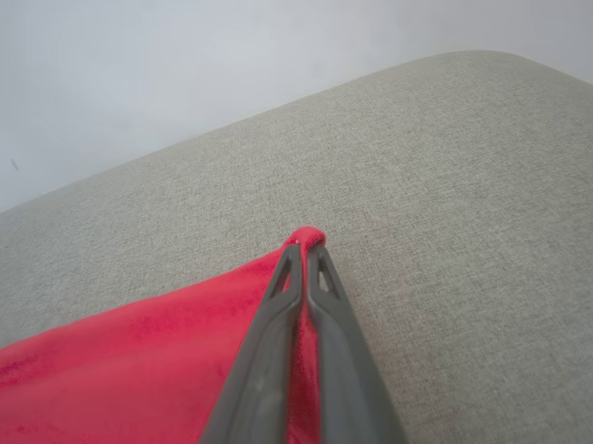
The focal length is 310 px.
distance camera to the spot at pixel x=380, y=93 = 0.25 metres
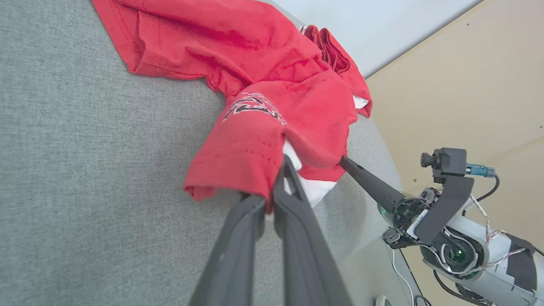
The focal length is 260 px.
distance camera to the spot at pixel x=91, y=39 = 0.18 metres
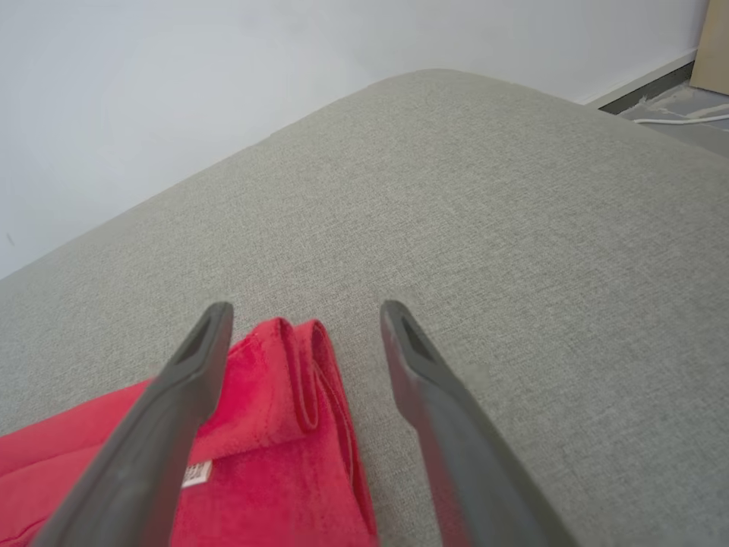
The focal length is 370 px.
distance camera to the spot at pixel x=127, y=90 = 0.46 metres
